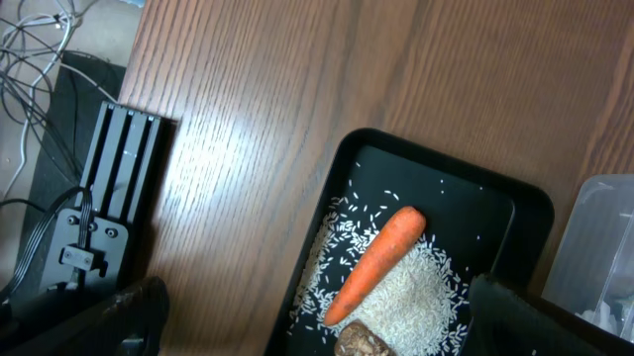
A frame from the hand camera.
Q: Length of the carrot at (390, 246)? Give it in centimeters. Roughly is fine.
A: 13 cm
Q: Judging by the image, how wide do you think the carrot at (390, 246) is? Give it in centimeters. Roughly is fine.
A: 3 cm
